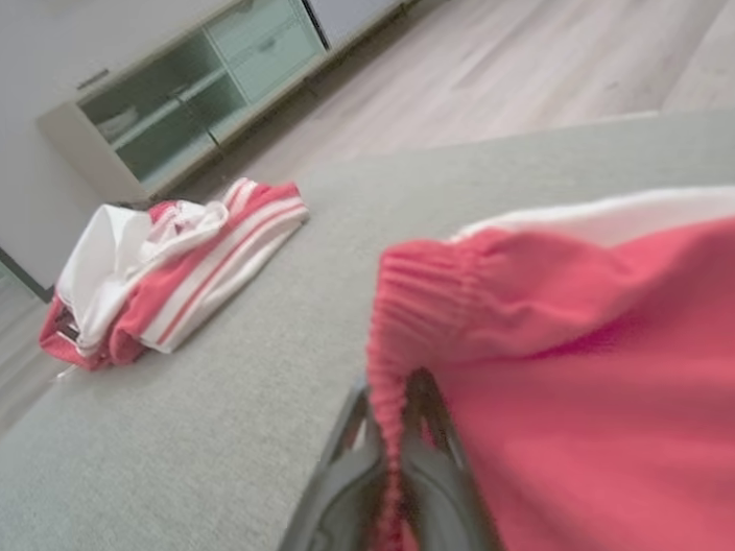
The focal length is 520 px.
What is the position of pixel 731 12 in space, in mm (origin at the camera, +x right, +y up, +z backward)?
(861, 624, -1239)

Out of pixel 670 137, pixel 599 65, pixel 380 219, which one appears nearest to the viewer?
pixel 670 137

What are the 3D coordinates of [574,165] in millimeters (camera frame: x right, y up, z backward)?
(115, 60, -289)

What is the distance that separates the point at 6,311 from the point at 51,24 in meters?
1.103

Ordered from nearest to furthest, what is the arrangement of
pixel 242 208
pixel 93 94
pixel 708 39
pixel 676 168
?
1. pixel 676 168
2. pixel 242 208
3. pixel 708 39
4. pixel 93 94

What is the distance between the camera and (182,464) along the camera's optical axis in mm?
242

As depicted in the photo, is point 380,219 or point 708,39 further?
point 708,39

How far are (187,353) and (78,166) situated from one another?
1888mm

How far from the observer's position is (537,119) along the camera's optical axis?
126.5cm

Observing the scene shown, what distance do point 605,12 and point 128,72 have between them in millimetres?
1518

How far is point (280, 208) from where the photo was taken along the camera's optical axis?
39.8 cm

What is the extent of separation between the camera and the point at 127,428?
11.65 inches

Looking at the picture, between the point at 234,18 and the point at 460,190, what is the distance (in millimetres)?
1963

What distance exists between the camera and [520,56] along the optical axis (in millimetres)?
1658

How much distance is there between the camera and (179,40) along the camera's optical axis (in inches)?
74.14

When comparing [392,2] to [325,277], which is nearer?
[325,277]

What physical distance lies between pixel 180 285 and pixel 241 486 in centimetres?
16.6

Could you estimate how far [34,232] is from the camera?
191.1cm

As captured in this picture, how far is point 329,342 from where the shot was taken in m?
0.256

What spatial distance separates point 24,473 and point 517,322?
1.184ft

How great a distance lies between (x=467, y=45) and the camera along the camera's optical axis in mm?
2008

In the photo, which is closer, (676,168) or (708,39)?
(676,168)

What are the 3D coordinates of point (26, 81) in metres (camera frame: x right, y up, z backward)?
(-1.160, 0.655, -1.864)
